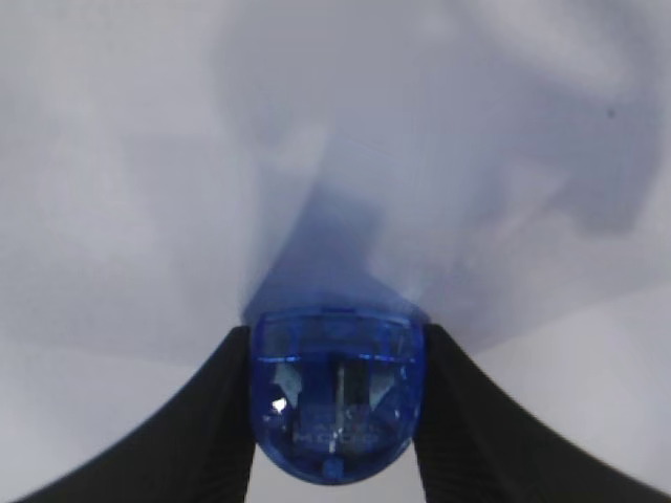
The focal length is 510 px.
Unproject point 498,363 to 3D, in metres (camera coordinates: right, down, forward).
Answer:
(0.039, 0.032, 0.125)

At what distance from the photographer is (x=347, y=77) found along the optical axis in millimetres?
88

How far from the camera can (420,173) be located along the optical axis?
0.320 feet

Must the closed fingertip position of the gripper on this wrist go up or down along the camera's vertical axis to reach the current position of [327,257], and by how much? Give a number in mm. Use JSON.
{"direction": "up", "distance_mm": 20}

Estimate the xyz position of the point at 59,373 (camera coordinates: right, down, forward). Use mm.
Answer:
(-71, 36, 132)

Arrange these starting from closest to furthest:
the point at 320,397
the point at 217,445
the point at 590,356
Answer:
1. the point at 217,445
2. the point at 320,397
3. the point at 590,356

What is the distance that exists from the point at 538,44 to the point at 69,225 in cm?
9.5

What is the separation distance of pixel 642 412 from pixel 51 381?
0.501ft

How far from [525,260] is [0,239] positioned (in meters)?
0.110

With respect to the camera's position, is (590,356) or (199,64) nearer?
(199,64)

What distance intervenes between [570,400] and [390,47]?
0.331 feet

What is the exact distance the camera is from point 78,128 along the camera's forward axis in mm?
95

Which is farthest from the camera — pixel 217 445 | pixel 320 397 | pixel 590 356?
pixel 590 356

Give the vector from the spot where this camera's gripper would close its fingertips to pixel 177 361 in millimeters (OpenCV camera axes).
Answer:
(-39, 7, 7)

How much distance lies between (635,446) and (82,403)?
15.1 cm

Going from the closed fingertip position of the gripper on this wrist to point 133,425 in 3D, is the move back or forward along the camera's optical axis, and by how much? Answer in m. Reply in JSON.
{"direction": "forward", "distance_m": 0.023}

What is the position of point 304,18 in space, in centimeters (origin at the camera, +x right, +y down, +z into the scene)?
(-0.5, -3.4, 8.3)

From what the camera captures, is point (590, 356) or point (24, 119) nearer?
point (24, 119)

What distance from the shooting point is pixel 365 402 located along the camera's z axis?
10.0 centimetres

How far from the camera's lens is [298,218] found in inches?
4.09

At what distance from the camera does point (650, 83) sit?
0.087 metres

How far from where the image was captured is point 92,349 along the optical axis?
127 millimetres

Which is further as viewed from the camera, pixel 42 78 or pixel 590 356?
pixel 590 356

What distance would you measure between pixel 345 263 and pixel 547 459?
5.4 cm

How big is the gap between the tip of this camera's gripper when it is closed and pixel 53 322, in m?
0.066

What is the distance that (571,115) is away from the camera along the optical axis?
9.1 cm

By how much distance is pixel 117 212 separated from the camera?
105mm
